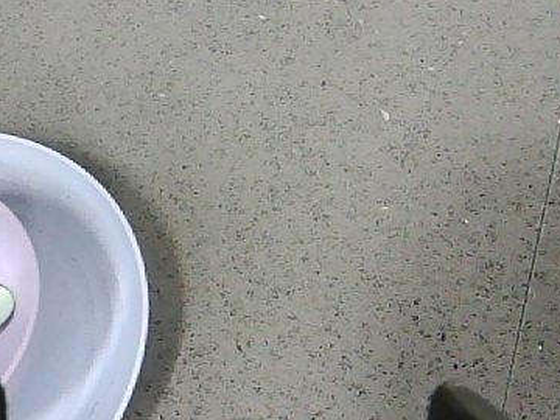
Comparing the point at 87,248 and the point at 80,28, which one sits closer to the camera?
the point at 87,248

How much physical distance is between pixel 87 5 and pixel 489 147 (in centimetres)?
26.1

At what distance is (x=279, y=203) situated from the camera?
401mm

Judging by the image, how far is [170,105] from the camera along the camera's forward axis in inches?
17.36

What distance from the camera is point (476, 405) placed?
111mm

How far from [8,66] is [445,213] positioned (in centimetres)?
27.2

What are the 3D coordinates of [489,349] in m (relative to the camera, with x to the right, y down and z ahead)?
(0.094, 0.063, 0.355)

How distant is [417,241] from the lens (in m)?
0.39

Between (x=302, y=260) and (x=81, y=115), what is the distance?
0.520ft

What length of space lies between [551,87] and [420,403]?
19.7cm

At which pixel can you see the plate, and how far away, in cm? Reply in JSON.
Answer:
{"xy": [97, 288], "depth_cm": 36.5}

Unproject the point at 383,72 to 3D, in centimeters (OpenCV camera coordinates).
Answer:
(5.8, -7.8, 44.7)

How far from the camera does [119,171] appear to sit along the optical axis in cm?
41.6

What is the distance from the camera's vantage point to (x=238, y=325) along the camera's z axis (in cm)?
36.4

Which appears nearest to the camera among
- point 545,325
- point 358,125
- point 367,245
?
point 545,325

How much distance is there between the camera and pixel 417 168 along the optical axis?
41.0cm

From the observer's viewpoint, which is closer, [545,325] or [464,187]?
[545,325]

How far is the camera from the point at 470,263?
37.9cm
